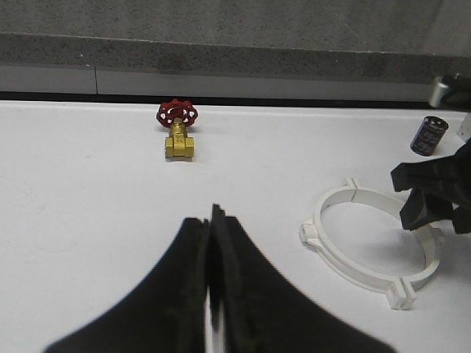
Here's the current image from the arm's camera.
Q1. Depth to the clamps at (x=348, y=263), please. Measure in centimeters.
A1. I'd say 37 centimeters.

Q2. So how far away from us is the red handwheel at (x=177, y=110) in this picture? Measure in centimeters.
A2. The depth is 51 centimeters.

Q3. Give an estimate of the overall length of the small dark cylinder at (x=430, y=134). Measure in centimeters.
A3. Around 5 centimeters long.

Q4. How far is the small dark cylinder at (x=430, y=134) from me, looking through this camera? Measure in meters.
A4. Roughly 0.53 meters from the viewpoint.

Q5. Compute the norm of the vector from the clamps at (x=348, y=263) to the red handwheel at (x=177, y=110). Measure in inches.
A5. 10 inches

